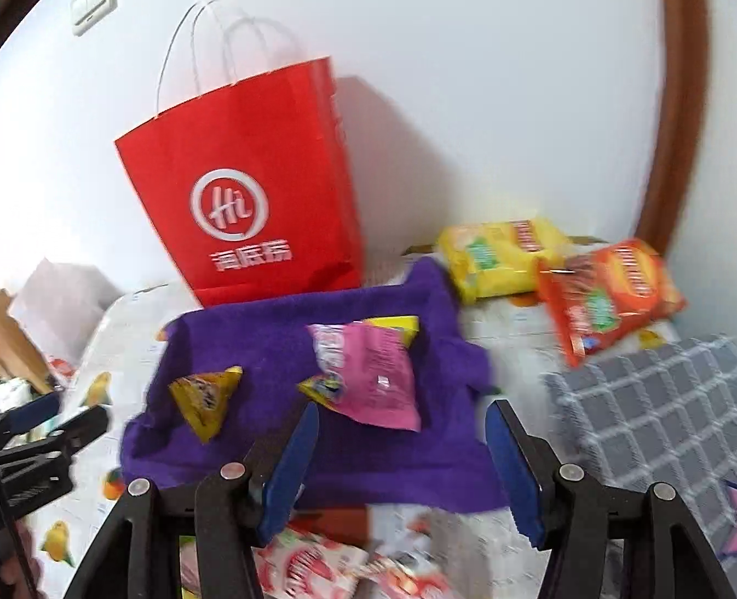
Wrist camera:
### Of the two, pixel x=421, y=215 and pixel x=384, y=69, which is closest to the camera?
I'd say pixel x=384, y=69.

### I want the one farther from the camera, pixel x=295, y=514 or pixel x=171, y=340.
Farther: pixel x=171, y=340

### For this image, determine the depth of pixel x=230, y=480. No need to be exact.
I'd estimate 7 centimetres.

